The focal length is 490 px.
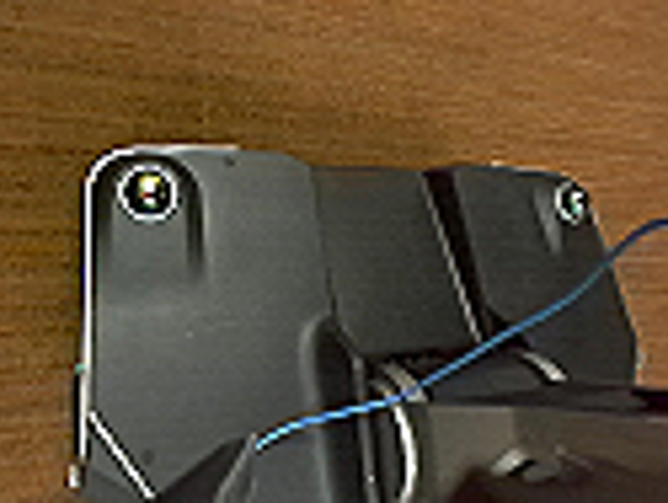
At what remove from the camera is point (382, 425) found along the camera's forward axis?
0.40 metres

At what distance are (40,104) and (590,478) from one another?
2.591ft

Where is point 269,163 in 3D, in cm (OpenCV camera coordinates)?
(-7.0, -9.6, 52.3)

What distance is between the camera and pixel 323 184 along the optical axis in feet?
1.94

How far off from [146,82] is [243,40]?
18.6cm

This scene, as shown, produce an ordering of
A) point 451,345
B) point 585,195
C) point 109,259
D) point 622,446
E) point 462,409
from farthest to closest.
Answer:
point 585,195 → point 451,345 → point 109,259 → point 462,409 → point 622,446

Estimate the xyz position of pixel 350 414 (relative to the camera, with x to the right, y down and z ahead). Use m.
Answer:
(0.013, 0.140, 0.417)

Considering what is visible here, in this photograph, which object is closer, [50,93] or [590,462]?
[590,462]

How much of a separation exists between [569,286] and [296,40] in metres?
0.61

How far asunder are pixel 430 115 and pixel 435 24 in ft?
0.62

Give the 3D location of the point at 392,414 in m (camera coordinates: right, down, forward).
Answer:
(0.047, 0.133, 0.396)

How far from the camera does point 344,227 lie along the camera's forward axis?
57.5 cm

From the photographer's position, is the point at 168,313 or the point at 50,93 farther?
the point at 50,93

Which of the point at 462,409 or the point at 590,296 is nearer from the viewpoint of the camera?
the point at 462,409

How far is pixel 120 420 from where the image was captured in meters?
0.40

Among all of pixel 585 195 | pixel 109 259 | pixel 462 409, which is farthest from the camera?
pixel 585 195

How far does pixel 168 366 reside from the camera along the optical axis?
1.381 ft

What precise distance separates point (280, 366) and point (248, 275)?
0.304 ft

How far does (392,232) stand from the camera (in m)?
0.60

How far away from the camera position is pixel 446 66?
3.152ft

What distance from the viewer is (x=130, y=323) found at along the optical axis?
16.63 inches

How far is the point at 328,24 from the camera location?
89.4 cm

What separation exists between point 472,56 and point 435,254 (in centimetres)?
56.5
